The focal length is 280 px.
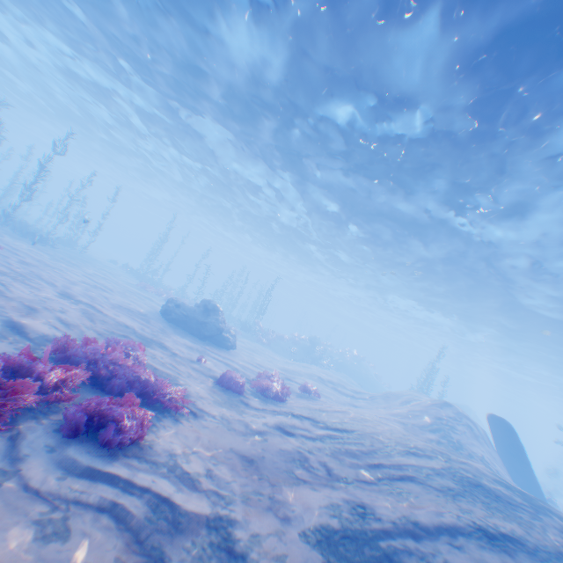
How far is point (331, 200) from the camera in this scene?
2089 centimetres

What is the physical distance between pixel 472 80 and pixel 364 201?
9.76 m

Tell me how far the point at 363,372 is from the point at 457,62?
36442mm

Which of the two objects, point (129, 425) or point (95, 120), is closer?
point (129, 425)

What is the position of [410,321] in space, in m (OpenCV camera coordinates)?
(20.36, 6.32, 44.47)

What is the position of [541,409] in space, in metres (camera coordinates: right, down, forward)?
(56.76, 27.95, 61.47)

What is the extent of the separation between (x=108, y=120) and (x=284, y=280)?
46.5m

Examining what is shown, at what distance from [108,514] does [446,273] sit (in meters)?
25.1

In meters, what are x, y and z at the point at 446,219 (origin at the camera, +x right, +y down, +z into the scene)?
(9.64, -3.62, 16.45)

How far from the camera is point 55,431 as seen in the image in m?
4.11

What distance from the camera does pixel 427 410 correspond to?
505 inches

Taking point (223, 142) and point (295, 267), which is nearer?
point (223, 142)

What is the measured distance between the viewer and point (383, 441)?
25.2ft

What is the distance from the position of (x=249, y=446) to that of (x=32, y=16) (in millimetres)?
27505

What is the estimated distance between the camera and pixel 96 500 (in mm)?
3377

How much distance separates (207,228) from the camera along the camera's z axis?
5419 cm

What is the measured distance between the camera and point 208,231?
57.2 metres

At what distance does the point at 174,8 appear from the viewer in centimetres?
1208

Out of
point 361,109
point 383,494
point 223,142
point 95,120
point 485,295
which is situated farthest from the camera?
point 95,120

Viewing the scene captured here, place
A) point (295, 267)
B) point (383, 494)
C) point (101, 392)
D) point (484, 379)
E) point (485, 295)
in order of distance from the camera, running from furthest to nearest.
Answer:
point (484, 379), point (295, 267), point (485, 295), point (101, 392), point (383, 494)

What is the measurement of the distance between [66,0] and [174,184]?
73.6ft

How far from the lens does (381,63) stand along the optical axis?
10.1 metres
